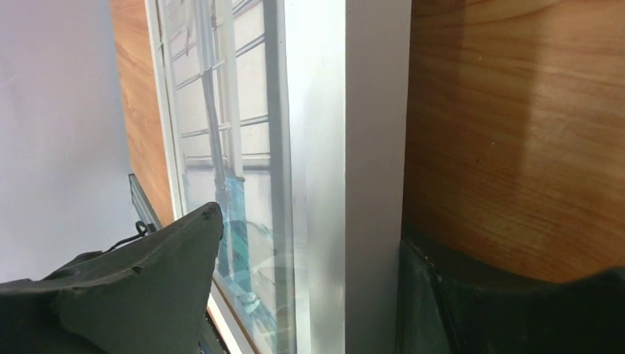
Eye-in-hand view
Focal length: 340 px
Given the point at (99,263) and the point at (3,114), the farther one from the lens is the point at (3,114).
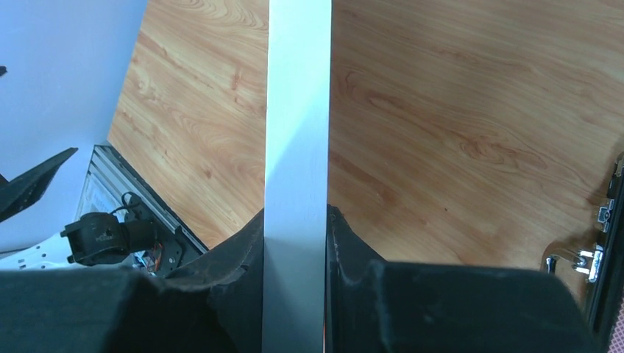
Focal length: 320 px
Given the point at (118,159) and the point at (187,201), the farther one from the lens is the point at (118,159).
